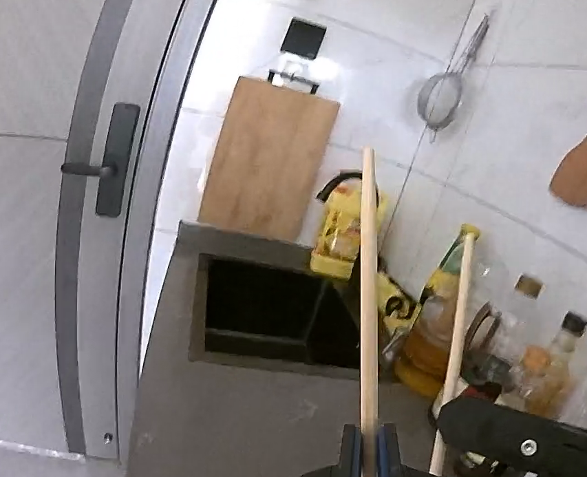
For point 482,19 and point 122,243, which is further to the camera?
point 122,243

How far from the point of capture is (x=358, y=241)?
3.444 feet

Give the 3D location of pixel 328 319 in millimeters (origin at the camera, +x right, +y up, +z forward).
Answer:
(83, -191, 996)

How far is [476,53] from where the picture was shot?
895 millimetres

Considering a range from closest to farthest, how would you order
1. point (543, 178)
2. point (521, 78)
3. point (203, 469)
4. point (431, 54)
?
point (203, 469) → point (543, 178) → point (521, 78) → point (431, 54)

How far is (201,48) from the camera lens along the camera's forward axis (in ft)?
3.048

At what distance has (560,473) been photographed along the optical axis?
0.087m

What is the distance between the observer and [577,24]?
57.9cm

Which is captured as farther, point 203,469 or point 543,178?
point 543,178

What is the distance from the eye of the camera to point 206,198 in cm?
101.9

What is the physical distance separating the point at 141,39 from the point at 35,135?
0.349 meters

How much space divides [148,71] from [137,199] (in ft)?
1.048

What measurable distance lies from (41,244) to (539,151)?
1.173m

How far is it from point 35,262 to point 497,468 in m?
1.179

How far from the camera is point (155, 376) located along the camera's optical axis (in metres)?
0.531

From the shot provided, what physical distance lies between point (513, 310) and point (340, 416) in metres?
0.282

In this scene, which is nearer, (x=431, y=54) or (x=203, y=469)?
(x=203, y=469)

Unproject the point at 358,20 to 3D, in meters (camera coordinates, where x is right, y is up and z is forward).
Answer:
(0.130, 0.544, 0.948)

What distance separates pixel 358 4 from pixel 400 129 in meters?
0.349

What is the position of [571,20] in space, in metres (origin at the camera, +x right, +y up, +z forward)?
(0.472, 0.443, 0.594)

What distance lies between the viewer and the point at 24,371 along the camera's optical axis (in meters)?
1.122

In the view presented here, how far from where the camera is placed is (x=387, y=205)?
111.9cm

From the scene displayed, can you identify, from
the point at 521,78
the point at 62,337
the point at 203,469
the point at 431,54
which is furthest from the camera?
the point at 62,337
